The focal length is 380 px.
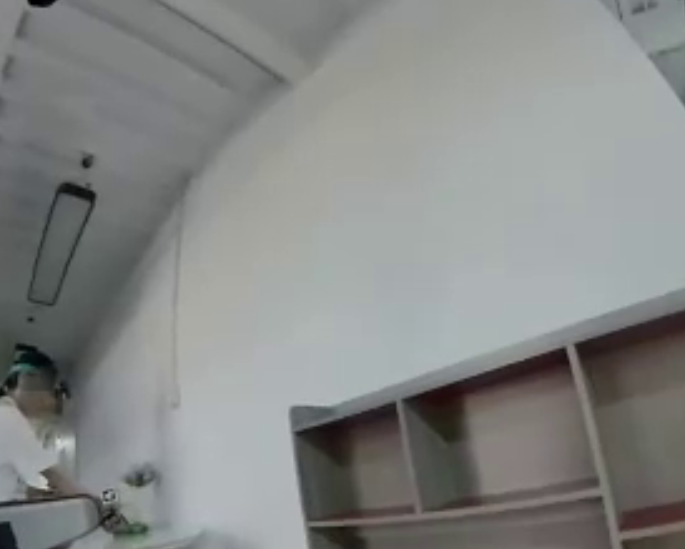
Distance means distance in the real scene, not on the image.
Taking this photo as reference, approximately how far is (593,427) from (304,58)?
5.938ft

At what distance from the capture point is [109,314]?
3.19 meters

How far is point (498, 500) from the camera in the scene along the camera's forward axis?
0.50 m

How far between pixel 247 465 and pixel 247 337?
442 mm

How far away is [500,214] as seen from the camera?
0.79m

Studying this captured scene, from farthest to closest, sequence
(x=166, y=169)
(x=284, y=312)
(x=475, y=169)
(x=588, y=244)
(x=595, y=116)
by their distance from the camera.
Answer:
(x=166, y=169) → (x=284, y=312) → (x=475, y=169) → (x=595, y=116) → (x=588, y=244)

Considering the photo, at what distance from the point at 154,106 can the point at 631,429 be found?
2417 mm

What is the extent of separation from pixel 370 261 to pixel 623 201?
0.62 m

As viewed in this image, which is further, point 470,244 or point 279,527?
point 279,527

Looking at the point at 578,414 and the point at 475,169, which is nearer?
the point at 578,414

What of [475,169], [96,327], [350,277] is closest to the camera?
[475,169]

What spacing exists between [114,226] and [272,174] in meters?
1.67

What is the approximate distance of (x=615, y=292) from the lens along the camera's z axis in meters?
0.56

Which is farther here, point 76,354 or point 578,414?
point 76,354

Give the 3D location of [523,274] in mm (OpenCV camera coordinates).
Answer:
(349, -13, 702)

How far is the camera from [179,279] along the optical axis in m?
2.03

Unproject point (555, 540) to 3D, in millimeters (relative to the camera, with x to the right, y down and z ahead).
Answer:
(351, 434, 459)

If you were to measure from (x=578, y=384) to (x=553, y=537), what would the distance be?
0.30m

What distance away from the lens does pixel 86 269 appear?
9.625 ft

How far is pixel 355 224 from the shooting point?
1.12 meters

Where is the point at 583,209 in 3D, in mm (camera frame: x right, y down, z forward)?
(451, -151, 660)

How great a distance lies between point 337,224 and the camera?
1181mm

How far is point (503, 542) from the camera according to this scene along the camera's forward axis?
519 mm
